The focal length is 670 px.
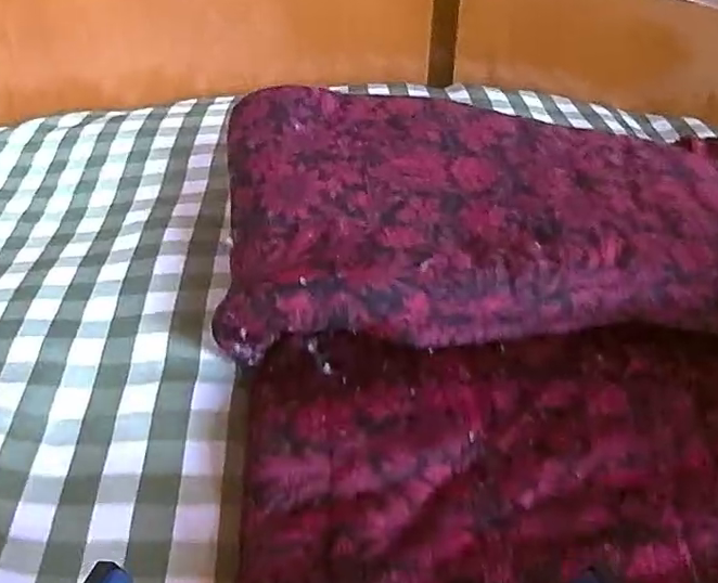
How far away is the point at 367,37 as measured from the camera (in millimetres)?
498

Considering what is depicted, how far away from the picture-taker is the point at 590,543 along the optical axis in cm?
17.5

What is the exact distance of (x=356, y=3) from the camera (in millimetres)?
483

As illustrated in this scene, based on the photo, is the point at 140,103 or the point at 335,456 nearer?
the point at 335,456

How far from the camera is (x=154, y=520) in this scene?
0.202 metres

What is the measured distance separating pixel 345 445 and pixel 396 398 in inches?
1.06

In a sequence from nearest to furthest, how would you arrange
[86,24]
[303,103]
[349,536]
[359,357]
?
[349,536] → [359,357] → [303,103] → [86,24]

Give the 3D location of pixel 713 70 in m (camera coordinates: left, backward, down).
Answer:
(-0.297, -0.491, -0.198)

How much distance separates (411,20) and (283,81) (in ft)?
0.366

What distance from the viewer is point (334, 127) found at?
0.305m

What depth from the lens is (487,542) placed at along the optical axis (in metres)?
0.175

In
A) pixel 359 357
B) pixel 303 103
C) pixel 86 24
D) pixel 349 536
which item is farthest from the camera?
pixel 86 24

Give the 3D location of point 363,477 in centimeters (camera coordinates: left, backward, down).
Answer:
(-0.2, -19.4, 5.5)

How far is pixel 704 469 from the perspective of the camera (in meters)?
0.197

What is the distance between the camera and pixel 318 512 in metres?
0.183

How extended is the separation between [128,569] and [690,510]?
0.178 m

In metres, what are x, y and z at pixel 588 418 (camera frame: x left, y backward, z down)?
(-0.079, -0.216, 0.042)

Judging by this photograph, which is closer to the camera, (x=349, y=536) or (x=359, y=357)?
(x=349, y=536)

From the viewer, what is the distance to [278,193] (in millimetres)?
269

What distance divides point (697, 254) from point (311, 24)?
1.152 ft

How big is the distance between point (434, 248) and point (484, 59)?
324 mm

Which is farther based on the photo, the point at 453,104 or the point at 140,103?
the point at 140,103

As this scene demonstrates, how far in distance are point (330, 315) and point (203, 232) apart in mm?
140
